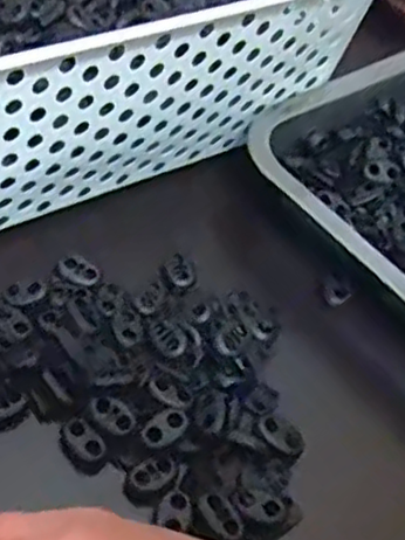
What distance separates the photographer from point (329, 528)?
0.439m

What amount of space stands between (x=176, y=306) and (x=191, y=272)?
0.026m

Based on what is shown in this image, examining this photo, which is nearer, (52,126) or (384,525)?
(52,126)

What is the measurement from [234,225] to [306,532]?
169 mm

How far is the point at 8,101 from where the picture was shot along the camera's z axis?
1.033 feet

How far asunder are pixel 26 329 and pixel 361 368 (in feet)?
0.542

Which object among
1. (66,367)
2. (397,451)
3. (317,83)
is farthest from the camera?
(317,83)

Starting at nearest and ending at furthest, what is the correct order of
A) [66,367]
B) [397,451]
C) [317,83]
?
[66,367] < [397,451] < [317,83]

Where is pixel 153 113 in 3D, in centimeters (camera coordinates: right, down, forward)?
(-2.3, -7.4, 37.7)

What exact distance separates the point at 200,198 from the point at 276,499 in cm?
17.8

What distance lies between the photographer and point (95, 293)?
36.5cm

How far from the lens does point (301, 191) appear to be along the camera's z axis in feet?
1.285

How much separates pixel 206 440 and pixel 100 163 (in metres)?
0.142

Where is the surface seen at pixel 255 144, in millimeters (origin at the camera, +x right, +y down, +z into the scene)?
(26, -63, 410)

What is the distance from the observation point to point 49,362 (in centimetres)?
33.1

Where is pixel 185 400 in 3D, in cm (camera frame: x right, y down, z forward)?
(-0.7, 5.3, 33.4)

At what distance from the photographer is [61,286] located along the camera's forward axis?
366mm

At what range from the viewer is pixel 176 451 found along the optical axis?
326 mm

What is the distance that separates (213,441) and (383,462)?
121 millimetres

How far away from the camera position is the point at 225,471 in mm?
325

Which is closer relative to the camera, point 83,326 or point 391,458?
point 83,326

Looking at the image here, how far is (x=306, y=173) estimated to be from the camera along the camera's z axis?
44.6 centimetres

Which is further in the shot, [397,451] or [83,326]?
[397,451]
